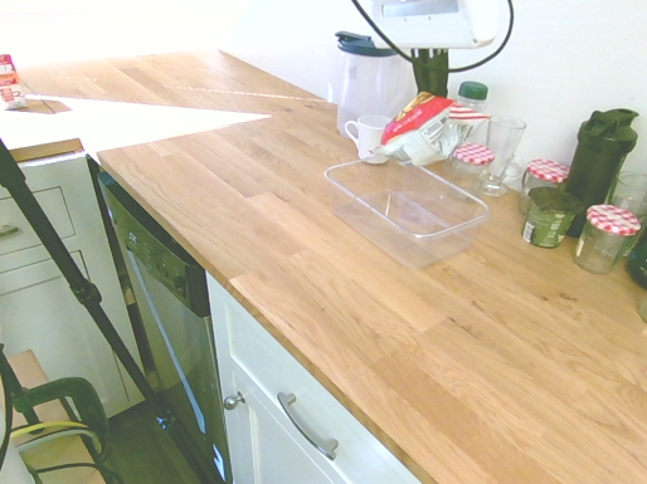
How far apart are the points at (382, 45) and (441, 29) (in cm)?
12.2
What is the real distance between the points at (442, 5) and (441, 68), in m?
0.081
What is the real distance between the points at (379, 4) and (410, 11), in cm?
6.1
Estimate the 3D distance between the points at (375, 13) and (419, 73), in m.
0.107
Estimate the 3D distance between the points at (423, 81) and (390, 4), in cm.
10.7
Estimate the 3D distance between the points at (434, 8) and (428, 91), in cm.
10.4
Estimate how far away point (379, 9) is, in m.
0.677
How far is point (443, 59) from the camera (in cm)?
65.1
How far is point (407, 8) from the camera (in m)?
0.640
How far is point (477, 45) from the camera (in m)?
0.584
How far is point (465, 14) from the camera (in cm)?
56.5
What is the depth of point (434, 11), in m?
0.607
